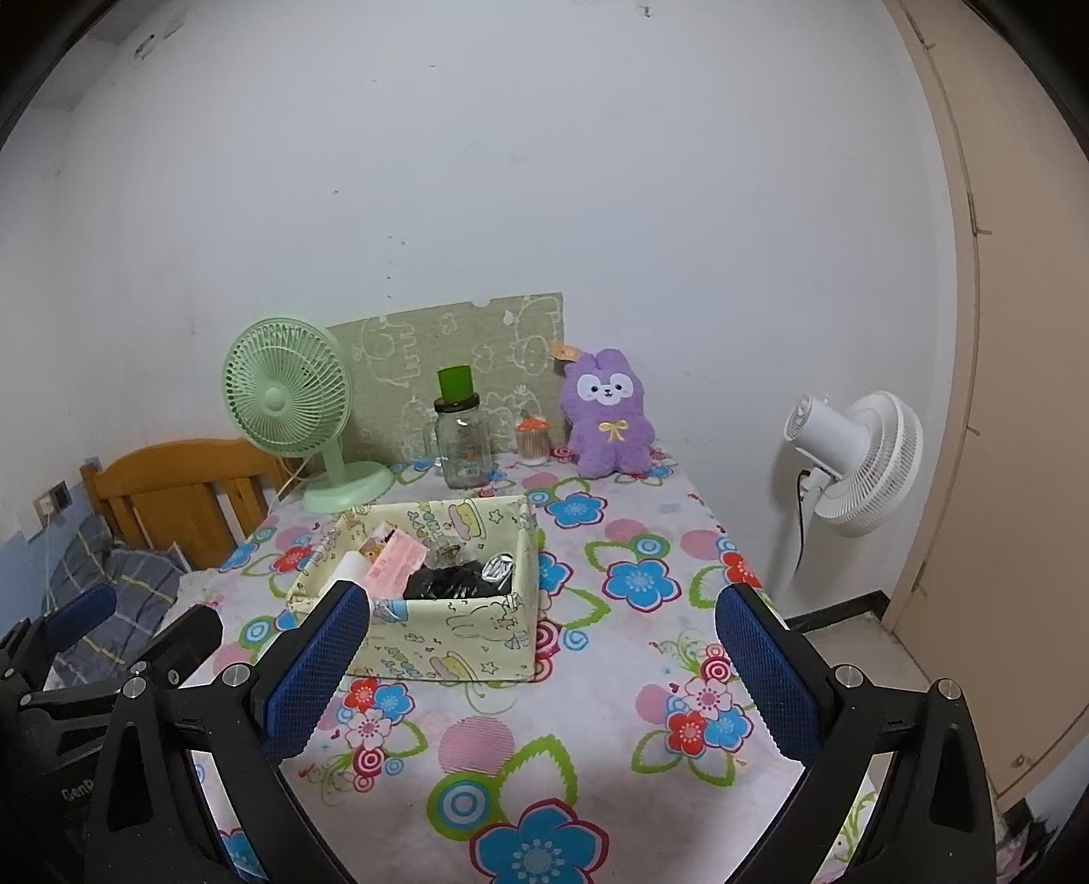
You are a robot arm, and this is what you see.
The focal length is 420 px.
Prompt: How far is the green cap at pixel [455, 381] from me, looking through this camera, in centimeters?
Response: Looks like 60.7 centimeters.

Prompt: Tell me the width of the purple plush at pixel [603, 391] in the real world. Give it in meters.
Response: I'd estimate 0.119 meters.

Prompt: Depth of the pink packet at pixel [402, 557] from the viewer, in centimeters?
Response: 36.8 centimeters from the camera.

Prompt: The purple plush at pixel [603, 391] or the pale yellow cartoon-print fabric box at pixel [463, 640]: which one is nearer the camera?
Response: The pale yellow cartoon-print fabric box is nearer the lens.

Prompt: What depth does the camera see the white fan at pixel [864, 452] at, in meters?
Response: 0.591 meters.

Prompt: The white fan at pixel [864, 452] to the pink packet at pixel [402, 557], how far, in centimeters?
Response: 75.1 centimeters or so.

